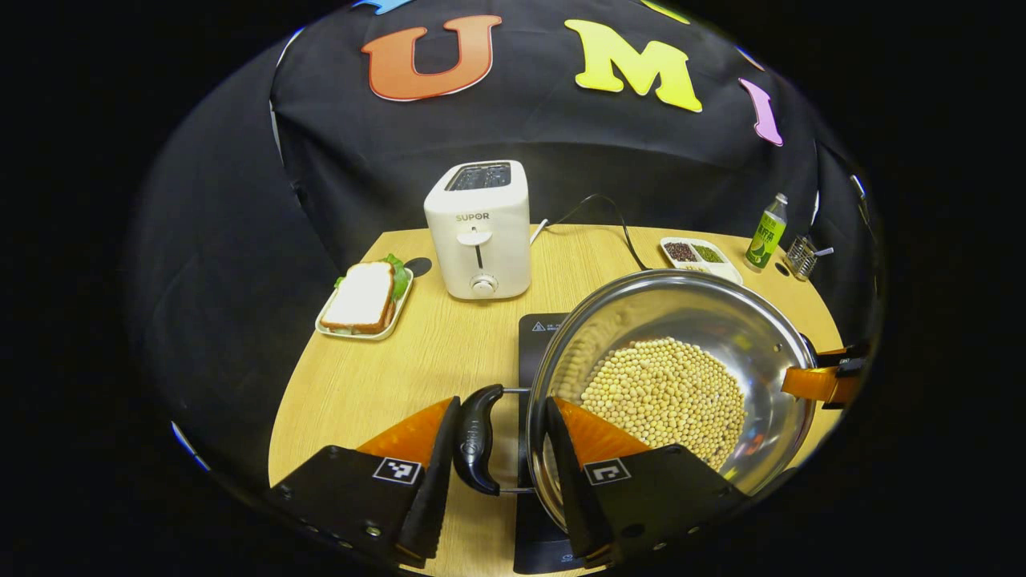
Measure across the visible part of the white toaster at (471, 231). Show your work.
Real span ≈ 10.8 cm
Edges: (431, 234), (529, 227)
Span in pixels = sqrt((529 - 431)^2 + (234 - 227)^2) = 98 px
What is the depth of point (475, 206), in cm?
24.2
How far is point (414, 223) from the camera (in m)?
0.551
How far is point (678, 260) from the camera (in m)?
0.386
